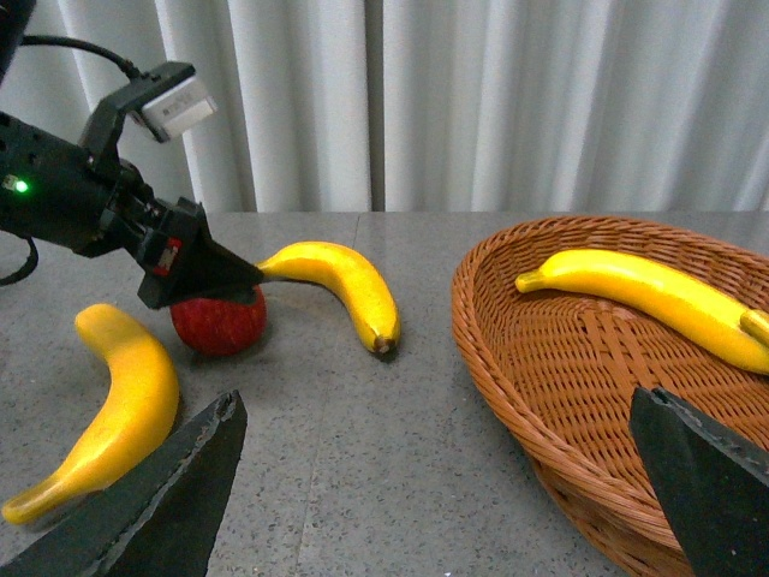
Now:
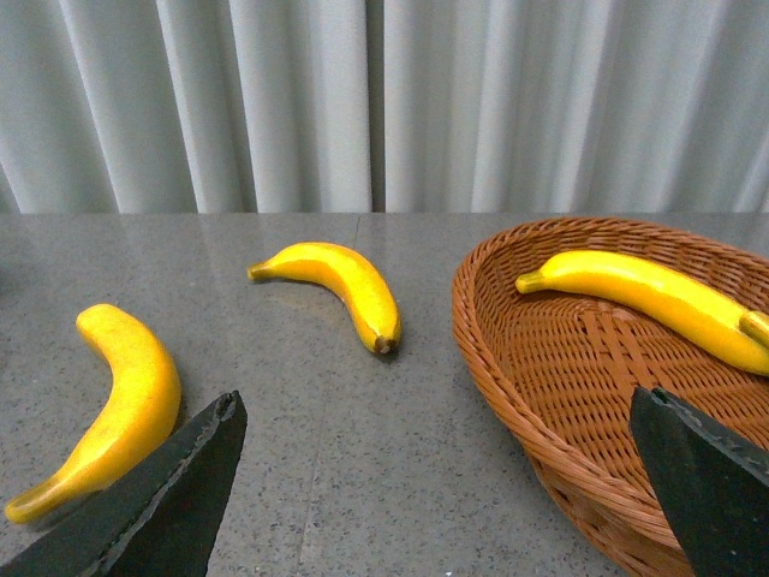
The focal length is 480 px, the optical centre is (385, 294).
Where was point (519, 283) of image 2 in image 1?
[519, 282]
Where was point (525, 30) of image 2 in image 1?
[525, 28]
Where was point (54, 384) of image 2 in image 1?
[52, 383]
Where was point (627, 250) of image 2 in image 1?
[627, 249]
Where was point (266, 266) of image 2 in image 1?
[265, 265]
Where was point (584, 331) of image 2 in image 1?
[584, 330]
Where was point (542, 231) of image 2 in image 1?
[542, 230]
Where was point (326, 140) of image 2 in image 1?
[325, 139]
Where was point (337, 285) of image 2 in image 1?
[336, 284]
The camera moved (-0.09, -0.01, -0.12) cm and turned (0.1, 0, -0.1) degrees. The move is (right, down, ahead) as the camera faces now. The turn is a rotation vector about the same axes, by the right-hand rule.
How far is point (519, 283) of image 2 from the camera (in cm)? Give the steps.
In image 1: (519, 282)
Lens distortion: small
Without the rotation = (519, 282) rotated by (-0.1, 0, 0.1) degrees = (519, 283)
Disparity in x = 519 - 519 = 0 px, too small to triangulate
Depth ~ 39.9 cm
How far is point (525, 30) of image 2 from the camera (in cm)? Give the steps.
In image 1: (525, 28)
Lens distortion: small
Without the rotation = (525, 28) rotated by (-0.1, 0, 0.1) degrees = (525, 29)
Disparity in y = 29 - 30 = -1 px, too small to triangulate
Depth ~ 55.0 cm
